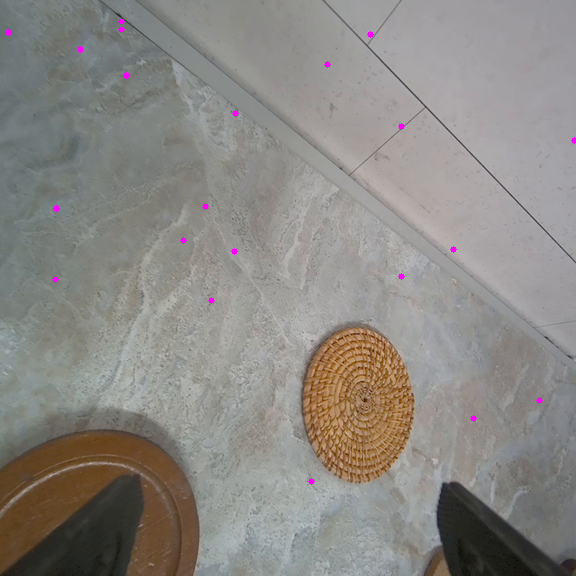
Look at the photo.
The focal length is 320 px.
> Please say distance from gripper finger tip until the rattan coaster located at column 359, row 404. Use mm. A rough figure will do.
165 mm
